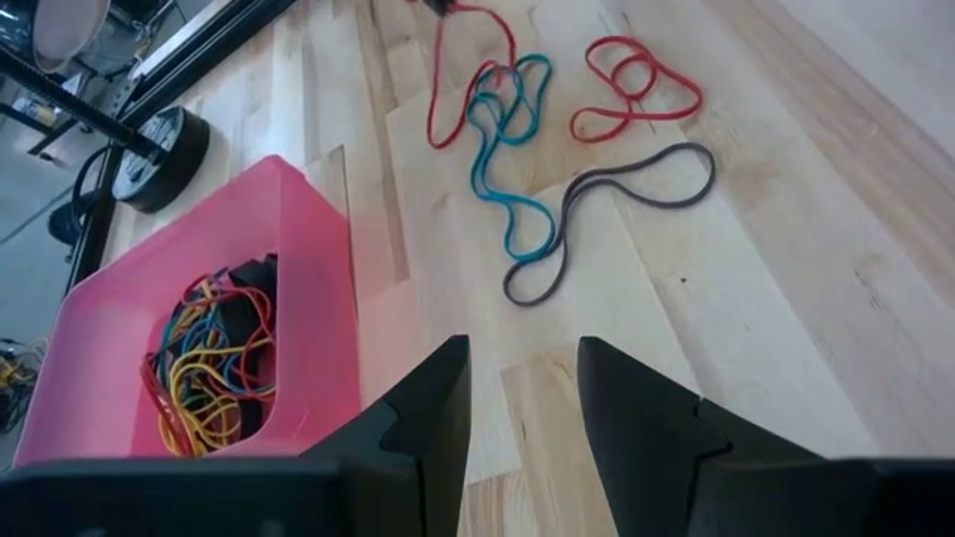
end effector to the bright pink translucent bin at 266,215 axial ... 25.1 cm
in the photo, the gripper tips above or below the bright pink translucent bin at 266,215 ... below
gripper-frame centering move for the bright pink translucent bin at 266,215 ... 17.0 cm left / 2.6 cm down
